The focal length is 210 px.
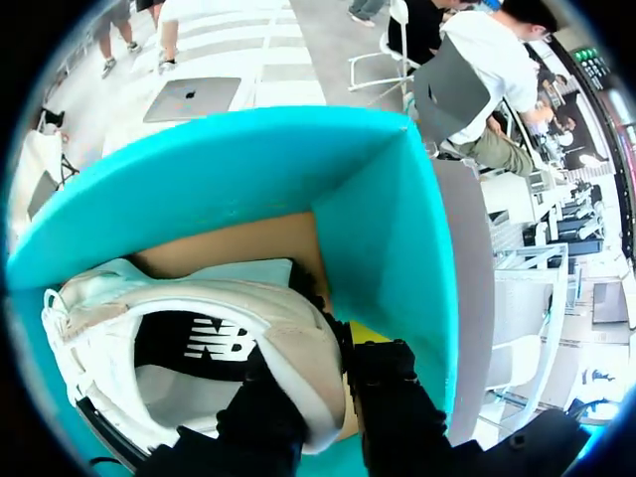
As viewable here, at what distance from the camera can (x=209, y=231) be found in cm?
15.2

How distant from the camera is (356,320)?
0.498 ft

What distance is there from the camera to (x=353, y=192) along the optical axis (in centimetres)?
11.1

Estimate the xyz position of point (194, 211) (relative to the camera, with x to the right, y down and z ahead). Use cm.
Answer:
(-7.5, -1.8, 9.5)

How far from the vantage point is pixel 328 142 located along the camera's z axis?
66 millimetres

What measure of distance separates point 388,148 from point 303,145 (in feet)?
0.110

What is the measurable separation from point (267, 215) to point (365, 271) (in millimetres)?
87

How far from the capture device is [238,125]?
0.148 feet

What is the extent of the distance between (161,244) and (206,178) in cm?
13.0

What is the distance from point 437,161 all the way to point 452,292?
0.273 m

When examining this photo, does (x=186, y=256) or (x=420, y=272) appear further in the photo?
(x=186, y=256)

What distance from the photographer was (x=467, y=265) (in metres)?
0.274

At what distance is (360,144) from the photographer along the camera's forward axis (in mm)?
71

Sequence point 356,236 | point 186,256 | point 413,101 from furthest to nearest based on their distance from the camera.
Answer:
point 413,101 > point 186,256 > point 356,236

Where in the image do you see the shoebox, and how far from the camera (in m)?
(388,229), 0.090 m

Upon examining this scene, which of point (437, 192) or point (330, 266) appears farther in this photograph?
point (330, 266)

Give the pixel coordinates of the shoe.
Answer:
[199,338]

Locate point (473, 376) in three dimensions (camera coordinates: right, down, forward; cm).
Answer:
(28.2, 26.3, 28.5)

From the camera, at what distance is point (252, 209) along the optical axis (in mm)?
127
